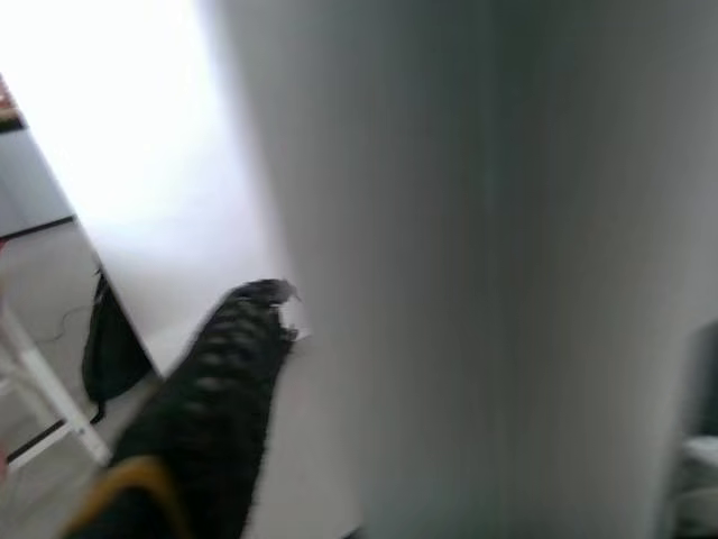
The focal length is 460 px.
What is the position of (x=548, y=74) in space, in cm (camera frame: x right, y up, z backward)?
(5.8, 5.9, -14.1)

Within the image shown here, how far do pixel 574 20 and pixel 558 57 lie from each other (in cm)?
1.0

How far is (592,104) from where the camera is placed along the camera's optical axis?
0.467ft

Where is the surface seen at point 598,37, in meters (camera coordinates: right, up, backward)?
(0.070, 0.068, -0.134)

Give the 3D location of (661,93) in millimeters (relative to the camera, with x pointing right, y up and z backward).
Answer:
(94, 54, -142)

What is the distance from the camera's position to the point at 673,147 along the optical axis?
14.9 centimetres

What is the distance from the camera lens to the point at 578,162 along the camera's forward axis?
0.149 m

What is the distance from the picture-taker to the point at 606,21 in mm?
132

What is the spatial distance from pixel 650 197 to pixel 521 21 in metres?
0.074

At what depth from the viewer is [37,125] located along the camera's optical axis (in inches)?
36.87

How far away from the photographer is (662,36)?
0.134 metres

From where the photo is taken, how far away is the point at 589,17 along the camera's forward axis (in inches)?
5.20

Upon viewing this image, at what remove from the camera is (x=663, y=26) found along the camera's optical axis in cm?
13.3

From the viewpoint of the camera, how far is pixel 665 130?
0.481 feet
